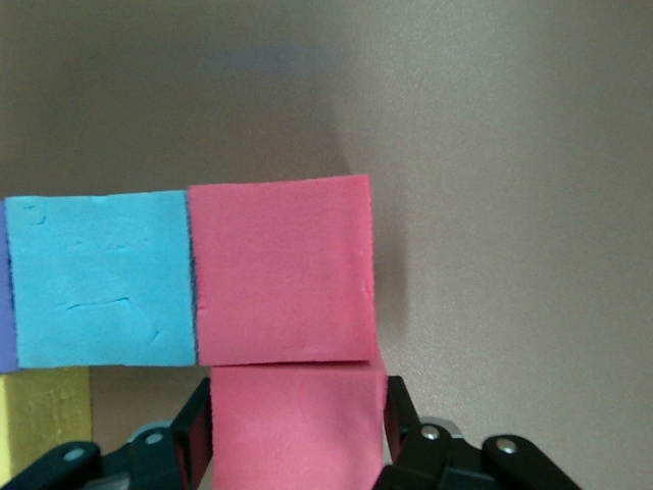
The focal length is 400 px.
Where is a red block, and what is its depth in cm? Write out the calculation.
Position in the image: (296, 428)
Edges: (213, 426), (383, 426)
Span in pixels = 383 - 213 = 170 px
Physical span: about 5.8 cm
Depth = focal length * physical span / span in pixels = 400 * 5.8 / 170 = 13.6 cm
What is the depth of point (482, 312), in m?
0.187
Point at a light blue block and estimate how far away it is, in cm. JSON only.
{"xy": [103, 276], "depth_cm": 12.8}
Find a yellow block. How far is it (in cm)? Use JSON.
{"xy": [41, 419], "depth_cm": 15.4}
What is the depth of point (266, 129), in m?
0.186
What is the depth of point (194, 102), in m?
0.187
